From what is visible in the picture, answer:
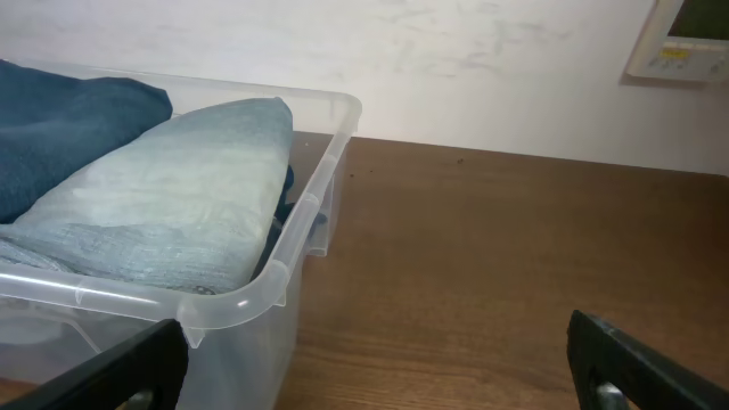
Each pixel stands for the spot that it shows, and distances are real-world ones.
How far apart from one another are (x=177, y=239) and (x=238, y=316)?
0.089 metres

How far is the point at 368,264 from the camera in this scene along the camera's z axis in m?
0.364

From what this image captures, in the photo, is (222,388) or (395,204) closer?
(222,388)

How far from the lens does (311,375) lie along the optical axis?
263mm

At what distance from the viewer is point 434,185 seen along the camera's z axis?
19.96 inches

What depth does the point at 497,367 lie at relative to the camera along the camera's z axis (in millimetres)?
279

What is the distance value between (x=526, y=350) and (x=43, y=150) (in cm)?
38.9

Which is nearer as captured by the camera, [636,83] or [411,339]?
[411,339]

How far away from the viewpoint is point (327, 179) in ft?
0.780

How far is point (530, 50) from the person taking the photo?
1.761 ft

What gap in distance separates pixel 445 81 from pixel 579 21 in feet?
0.639

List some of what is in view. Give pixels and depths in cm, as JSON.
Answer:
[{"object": "white wall panel", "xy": [684, 40], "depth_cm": 50.5}]

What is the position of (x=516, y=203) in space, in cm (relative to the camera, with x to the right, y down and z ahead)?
(20.4, 0.0, 48.4)

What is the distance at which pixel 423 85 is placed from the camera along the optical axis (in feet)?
1.896

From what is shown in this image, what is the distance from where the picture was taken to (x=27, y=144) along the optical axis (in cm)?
25.4

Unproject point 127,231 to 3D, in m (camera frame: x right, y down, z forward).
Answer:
(-0.138, 0.017, 0.216)

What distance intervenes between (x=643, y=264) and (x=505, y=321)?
20.0 centimetres

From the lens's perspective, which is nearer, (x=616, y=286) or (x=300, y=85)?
(x=616, y=286)
